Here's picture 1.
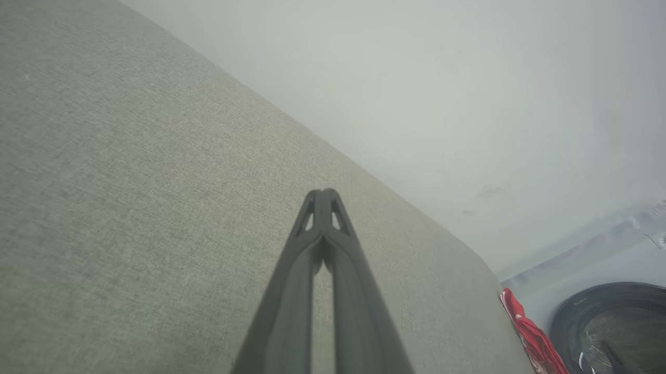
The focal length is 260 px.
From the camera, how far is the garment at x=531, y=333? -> about 18.2 inches
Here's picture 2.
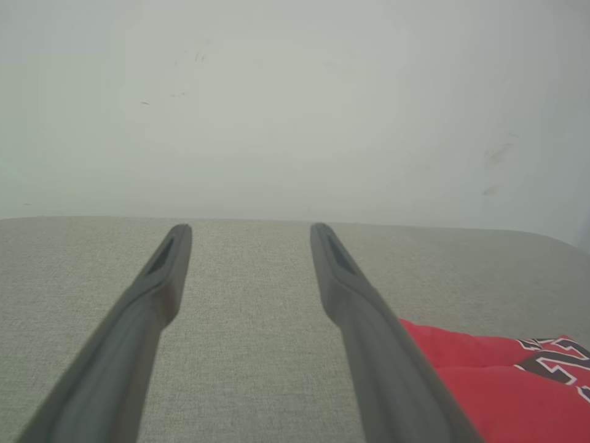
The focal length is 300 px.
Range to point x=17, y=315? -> about 10.0 inches
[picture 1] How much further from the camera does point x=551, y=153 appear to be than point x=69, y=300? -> about 22.8 inches
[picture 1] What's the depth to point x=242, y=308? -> about 8.1 inches
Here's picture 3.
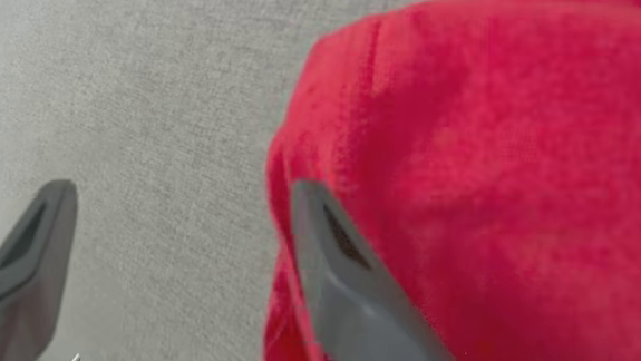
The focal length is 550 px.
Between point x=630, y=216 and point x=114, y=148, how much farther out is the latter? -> about 5.8 inches
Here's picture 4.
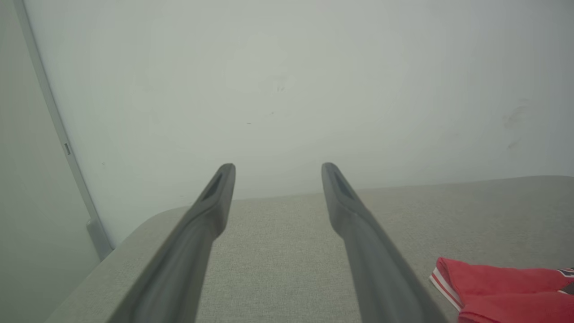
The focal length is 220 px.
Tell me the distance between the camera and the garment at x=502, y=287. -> about 9.4 inches
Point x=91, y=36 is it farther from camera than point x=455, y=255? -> yes
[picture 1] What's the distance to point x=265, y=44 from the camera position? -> about 22.4 inches
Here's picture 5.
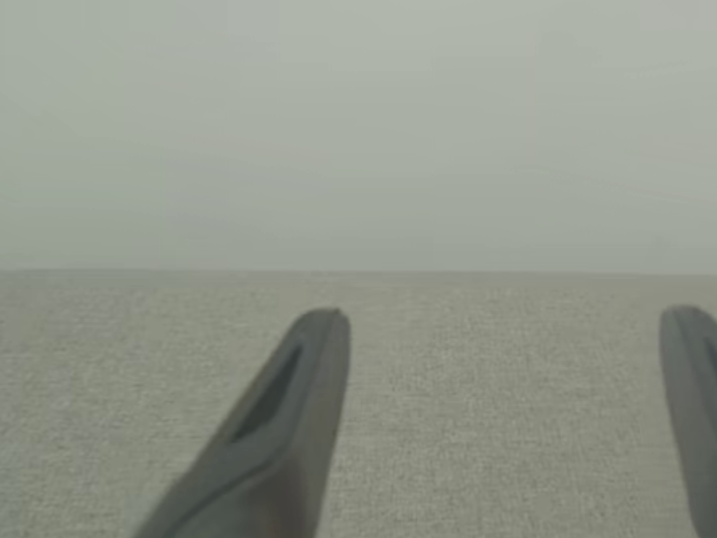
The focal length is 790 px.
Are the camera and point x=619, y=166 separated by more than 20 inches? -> yes
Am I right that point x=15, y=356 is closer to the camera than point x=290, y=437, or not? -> no
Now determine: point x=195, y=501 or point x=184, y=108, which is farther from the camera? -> point x=184, y=108
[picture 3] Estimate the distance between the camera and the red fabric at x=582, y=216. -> about 4.4 inches
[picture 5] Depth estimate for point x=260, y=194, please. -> about 27.0 inches
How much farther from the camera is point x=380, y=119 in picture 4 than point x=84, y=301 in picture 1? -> 20.4 inches
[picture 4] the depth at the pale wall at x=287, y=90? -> about 25.2 inches
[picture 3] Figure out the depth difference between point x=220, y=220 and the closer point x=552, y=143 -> about 3.6 inches
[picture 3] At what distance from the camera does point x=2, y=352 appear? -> about 2.6 inches
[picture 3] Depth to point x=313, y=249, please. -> about 3.7 inches
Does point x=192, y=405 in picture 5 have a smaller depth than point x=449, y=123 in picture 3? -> no
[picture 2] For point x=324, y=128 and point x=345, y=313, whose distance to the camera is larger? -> point x=324, y=128
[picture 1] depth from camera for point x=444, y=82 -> about 24.1 inches
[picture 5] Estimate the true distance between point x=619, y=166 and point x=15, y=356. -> about 18.2 inches
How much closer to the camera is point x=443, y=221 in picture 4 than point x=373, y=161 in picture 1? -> 14.7 inches
